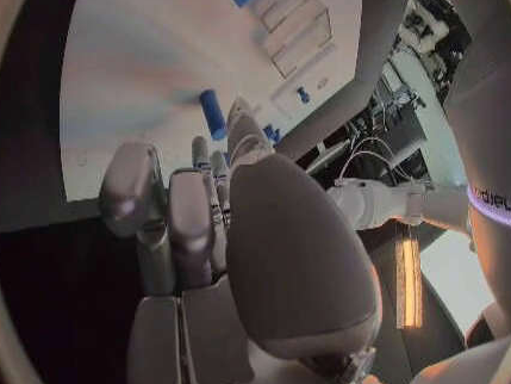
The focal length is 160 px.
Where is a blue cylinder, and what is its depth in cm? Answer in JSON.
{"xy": [215, 119], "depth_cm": 12.9}
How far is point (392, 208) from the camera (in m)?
0.377
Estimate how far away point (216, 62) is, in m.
0.124
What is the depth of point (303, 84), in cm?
21.9
